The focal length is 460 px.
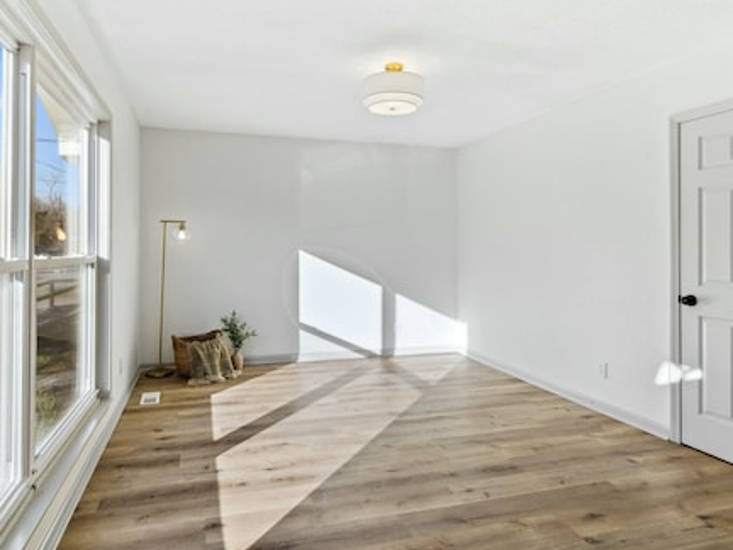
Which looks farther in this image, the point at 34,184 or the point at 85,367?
the point at 85,367

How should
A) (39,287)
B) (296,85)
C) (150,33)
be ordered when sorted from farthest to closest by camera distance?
(296,85) > (150,33) > (39,287)

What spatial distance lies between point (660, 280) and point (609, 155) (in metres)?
1.01

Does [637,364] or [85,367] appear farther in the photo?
[637,364]

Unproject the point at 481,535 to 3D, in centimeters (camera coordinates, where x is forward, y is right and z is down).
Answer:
(213, 49, 113)

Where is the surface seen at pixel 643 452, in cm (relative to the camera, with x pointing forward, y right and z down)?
(308, 170, 109)

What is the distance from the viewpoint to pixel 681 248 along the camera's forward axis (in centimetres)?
316

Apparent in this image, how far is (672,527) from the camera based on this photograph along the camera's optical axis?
2282 mm

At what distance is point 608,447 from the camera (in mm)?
3141

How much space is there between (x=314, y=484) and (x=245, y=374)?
2263mm

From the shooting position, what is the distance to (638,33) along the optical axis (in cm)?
275

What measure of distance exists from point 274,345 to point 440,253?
223 cm

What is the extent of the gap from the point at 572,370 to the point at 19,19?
168 inches

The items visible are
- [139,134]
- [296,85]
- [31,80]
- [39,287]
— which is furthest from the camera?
[139,134]

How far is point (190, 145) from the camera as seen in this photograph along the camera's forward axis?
15.0 ft

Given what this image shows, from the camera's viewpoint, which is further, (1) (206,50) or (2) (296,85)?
(2) (296,85)

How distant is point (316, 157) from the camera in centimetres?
503

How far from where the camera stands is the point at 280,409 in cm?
361

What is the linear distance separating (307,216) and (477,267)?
6.52 ft

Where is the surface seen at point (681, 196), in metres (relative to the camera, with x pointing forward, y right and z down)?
(3.14, 2.01, -0.52)

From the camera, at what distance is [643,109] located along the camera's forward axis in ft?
11.0

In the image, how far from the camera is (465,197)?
17.9 feet

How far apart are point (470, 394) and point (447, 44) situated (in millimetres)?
2803
